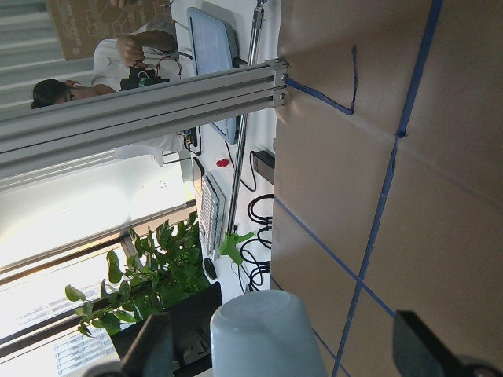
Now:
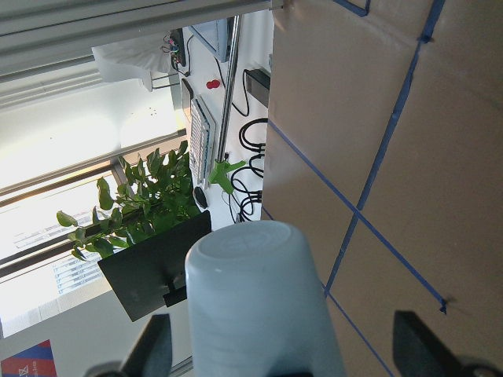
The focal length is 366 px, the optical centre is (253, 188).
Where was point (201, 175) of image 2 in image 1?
[211, 246]
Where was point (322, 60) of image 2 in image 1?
[319, 147]
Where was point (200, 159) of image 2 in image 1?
[210, 231]
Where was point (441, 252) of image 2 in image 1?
[438, 318]
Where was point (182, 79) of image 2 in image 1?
[194, 158]
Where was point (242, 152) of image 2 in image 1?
[250, 225]
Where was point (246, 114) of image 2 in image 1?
[253, 189]
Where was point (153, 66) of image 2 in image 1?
[166, 146]
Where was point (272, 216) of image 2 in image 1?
[280, 286]
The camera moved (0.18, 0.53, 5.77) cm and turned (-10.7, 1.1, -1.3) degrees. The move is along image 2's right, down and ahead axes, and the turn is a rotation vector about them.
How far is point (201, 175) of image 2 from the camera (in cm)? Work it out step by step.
Match in image 1: (211, 246)
Lens distortion: small
Without the rotation = (211, 246) rotated by (10.7, -1.1, 1.3) degrees = (204, 176)
Parallax in x = 204 - 201 = 3 px, too small to triangulate
Depth by eye ≈ 137.6 cm
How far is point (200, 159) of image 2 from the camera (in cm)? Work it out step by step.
Match in image 1: (210, 231)
Lens distortion: small
Without the rotation = (210, 231) rotated by (10.7, -1.1, 1.3) degrees = (203, 161)
Parallax in x = 203 - 200 = 3 px, too small to triangulate
Depth by eye ≈ 128.2 cm
